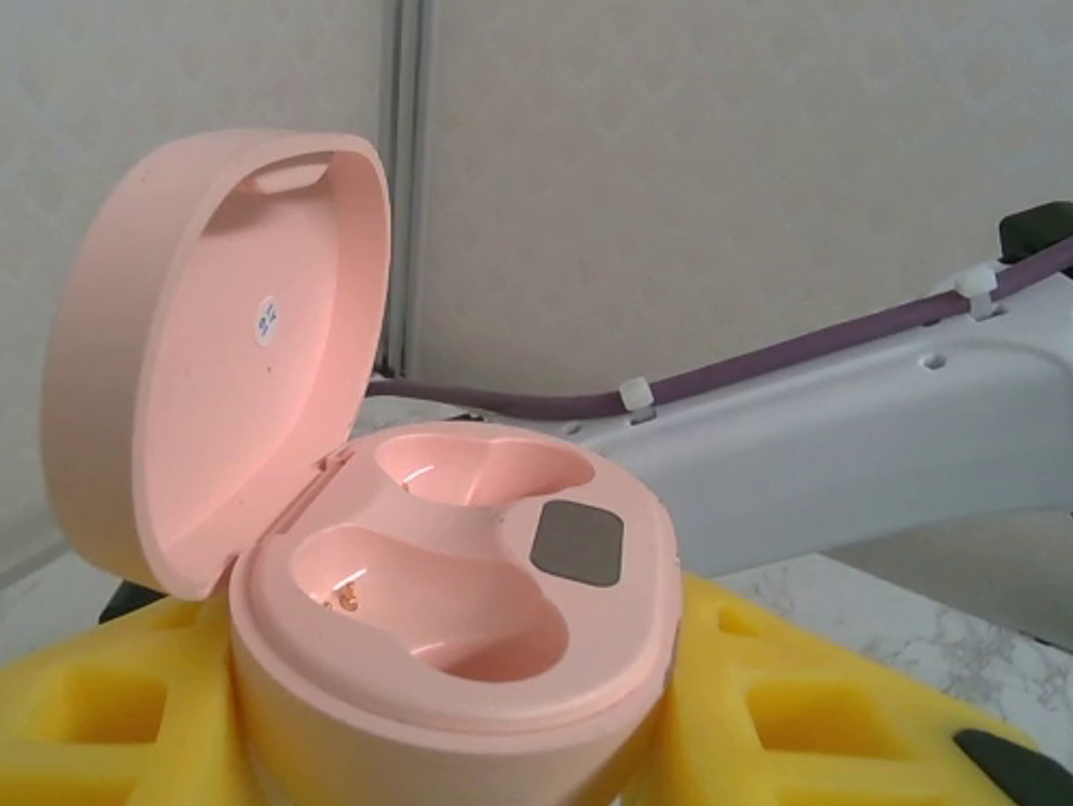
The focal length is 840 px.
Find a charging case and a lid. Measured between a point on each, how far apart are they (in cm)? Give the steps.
Charging case: pixel (454, 590), depth ≈ 7.9 cm
Lid: pixel (214, 342), depth ≈ 8.5 cm
Difference in the image plane ≈ 3.4 cm
Depth difference = 8.5 - 7.9 = 0.6 cm
Total distance = sqrt(difference in the image plane^2 + depth difference^2) = sqrt(3.4^2 + 0.6^2) = 3.5 cm
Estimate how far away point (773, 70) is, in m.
0.649
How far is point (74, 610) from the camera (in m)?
0.579
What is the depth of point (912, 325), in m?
0.233
